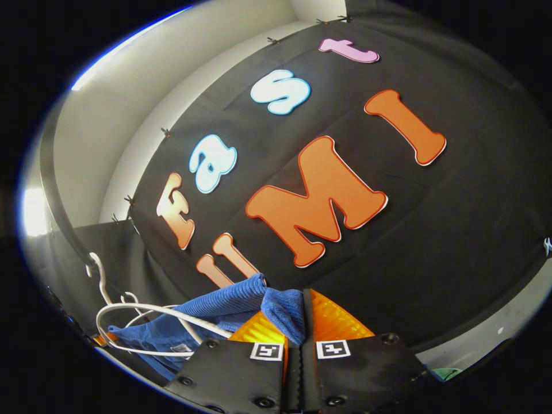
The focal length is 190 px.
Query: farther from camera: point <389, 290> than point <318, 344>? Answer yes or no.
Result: Yes
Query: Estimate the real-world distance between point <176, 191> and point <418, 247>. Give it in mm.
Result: 1000 millimeters
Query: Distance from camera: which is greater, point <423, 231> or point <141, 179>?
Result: Point <141, 179>
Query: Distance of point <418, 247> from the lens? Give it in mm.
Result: 422 millimeters
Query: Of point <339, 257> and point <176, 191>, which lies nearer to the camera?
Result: Point <339, 257>
